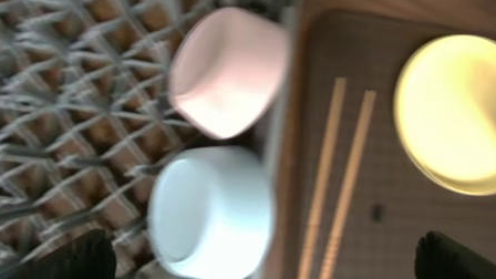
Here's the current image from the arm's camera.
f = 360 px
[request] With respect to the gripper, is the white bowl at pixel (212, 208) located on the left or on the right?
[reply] Left
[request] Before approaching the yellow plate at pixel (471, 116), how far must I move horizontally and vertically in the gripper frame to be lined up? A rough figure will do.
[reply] 25 centimetres to the right and 11 centimetres down
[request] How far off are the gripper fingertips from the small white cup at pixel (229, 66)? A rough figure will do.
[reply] About 19 centimetres
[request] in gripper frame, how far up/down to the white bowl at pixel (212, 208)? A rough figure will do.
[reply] 10 centimetres down
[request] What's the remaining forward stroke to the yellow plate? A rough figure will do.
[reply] About 32 centimetres
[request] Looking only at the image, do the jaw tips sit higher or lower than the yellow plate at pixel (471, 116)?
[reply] Lower
